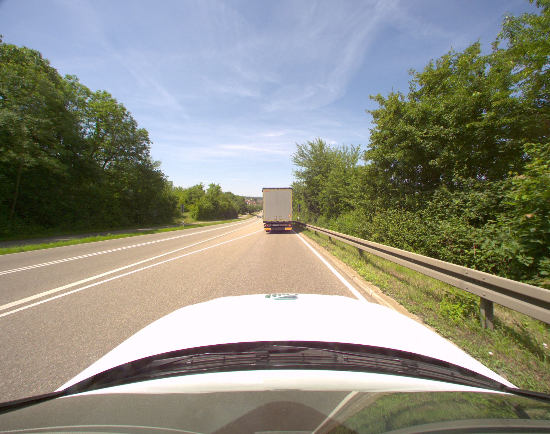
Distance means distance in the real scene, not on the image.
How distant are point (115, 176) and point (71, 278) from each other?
105 ft

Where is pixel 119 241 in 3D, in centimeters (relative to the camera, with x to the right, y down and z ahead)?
(-1029, 165, 1326)

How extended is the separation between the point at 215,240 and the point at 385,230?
32.1ft

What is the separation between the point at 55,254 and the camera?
28.5 ft

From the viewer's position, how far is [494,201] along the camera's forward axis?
544 cm

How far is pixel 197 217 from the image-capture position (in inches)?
2191

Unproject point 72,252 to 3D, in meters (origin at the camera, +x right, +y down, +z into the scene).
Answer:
(-9.29, 1.63, 9.27)

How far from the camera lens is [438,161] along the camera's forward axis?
625cm

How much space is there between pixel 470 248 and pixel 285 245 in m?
7.28

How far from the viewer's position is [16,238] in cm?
1499

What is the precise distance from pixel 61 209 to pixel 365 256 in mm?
26657

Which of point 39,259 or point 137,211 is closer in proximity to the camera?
point 39,259

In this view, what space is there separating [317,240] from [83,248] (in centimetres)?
1223

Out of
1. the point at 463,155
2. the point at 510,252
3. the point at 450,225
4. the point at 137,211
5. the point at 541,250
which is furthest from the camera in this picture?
the point at 137,211

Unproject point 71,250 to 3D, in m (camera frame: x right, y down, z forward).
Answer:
(-9.87, 1.64, 9.79)

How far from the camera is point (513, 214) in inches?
161

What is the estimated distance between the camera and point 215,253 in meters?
8.67

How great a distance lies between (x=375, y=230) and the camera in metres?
10.3

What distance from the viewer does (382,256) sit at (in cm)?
485

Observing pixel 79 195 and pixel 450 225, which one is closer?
pixel 450 225

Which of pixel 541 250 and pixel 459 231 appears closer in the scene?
pixel 541 250

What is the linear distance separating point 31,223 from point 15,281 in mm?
19350

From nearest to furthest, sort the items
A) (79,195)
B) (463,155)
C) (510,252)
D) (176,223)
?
1. (510,252)
2. (463,155)
3. (79,195)
4. (176,223)
